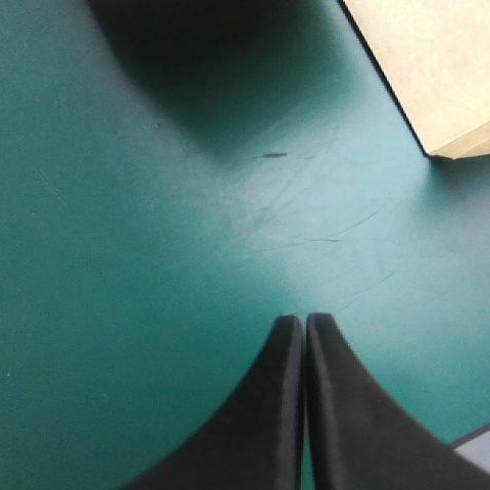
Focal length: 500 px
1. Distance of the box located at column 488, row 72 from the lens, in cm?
21.7
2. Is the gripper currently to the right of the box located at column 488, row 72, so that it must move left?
no
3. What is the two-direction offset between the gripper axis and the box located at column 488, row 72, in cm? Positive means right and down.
[8.0, -5.4]
